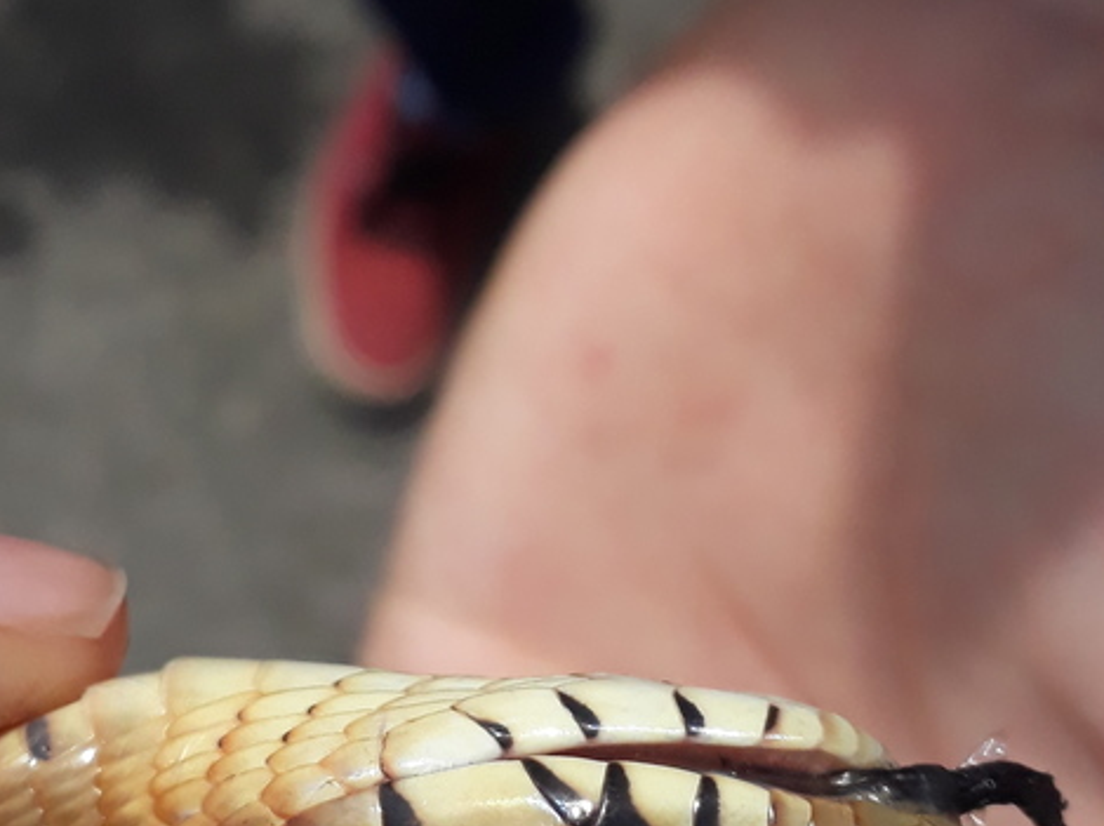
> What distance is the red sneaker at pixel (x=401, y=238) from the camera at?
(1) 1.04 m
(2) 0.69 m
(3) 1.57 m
(3) 1.57 m
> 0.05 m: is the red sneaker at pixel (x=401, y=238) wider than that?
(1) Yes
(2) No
(1) Yes
